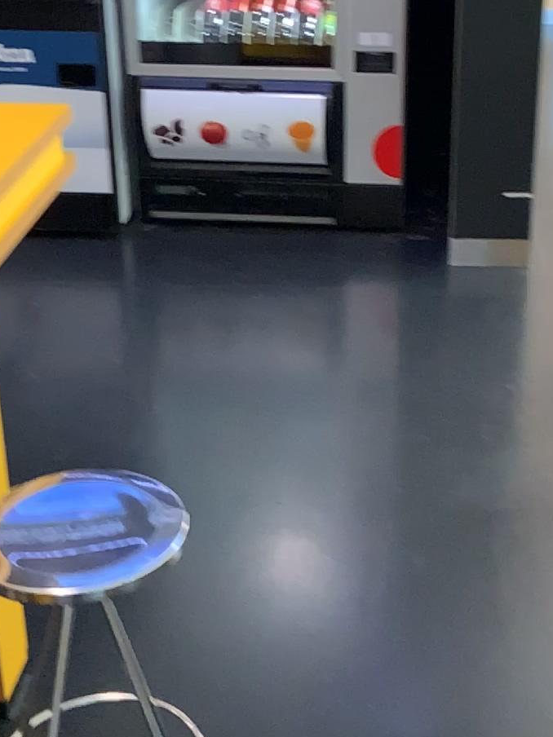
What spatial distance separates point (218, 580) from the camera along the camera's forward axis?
2.58 m

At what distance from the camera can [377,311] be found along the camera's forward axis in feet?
12.1

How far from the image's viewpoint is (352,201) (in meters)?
4.26

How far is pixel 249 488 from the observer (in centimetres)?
287

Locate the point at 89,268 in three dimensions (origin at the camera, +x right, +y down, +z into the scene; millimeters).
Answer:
(-569, -305, 4000)

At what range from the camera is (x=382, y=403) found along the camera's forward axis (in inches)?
126

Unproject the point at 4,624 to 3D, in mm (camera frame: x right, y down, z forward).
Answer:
(-443, 415, 2185)

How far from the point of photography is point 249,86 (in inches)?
159

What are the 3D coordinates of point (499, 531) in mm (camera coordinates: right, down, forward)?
(461, 337, 2698)

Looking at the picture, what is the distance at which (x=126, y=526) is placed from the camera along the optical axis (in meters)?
1.69

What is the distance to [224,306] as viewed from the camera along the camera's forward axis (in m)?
3.74

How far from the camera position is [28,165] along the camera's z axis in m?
2.25
